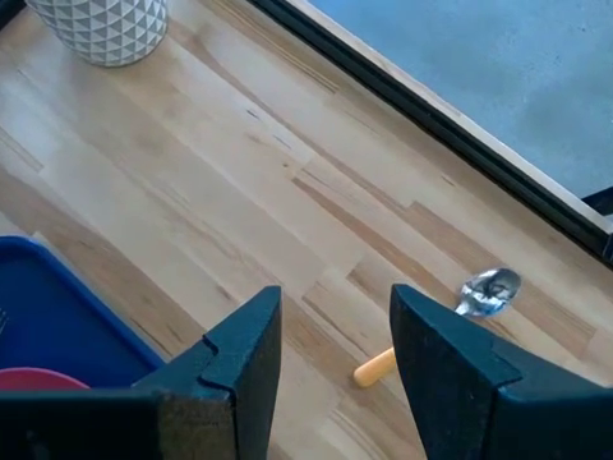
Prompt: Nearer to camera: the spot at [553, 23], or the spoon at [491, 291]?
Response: spoon at [491, 291]

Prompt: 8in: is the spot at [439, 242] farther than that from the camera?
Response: Yes

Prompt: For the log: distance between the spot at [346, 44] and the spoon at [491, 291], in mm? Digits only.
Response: 315

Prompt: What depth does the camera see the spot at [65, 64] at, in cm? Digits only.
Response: 49.3

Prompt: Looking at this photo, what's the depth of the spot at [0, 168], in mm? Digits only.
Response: 469

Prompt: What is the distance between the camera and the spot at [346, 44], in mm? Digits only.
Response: 477

